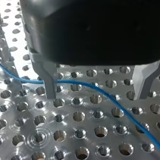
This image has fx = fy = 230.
camera-to-spot at pixel (49, 135) distance = 0.158m
depth at the spot at pixel (36, 158) = 0.151m
the spot at pixel (24, 158) depth = 0.148m
the spot at pixel (117, 94) observed depth = 0.178m
